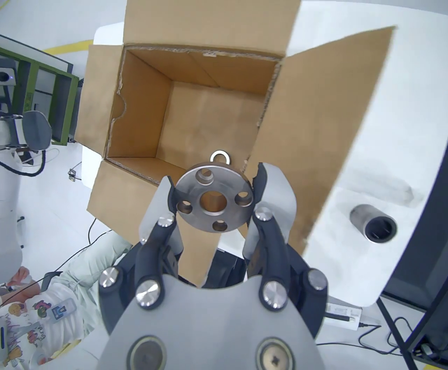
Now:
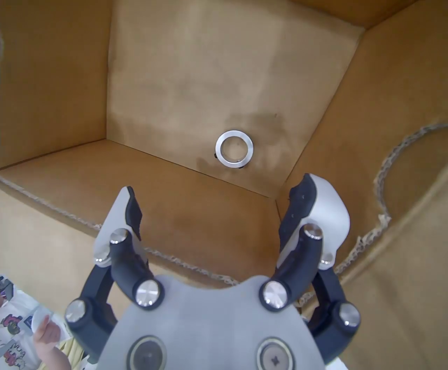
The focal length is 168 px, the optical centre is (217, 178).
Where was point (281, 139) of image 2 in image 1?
[245, 156]
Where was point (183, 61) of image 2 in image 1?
[197, 119]
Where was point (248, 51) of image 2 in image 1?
[226, 114]
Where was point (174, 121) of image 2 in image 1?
[191, 148]
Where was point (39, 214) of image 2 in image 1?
[126, 173]
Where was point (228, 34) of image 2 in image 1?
[218, 108]
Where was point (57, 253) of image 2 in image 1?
[128, 191]
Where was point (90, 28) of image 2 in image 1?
[158, 105]
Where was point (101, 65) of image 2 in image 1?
[160, 121]
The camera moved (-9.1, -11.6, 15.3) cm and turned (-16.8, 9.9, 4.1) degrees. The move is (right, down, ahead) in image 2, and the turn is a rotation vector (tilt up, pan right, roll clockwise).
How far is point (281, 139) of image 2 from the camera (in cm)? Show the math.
In image 1: (245, 156)
Lens distortion: small
Corrected for the turn = (245, 156) rotated by (16.8, -9.9, -4.1) degrees = (213, 102)
Shift in x = 213 - 281 = -68 px
Pixels from centre = 213 - 217 = -4 px
Depth = (focal length × move right - pixels from centre × move ahead) / shift = (168 × (-9.1) - (-4) × 15.3) / (-68) = (-1528.8 - (-61.2)) / (-68) = -1467.6 / (-68) = 21.6 cm
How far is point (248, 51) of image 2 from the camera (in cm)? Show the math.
In image 1: (226, 114)
Lens distortion: too large to triangulate
Depth by eye ≈ 18.1 cm
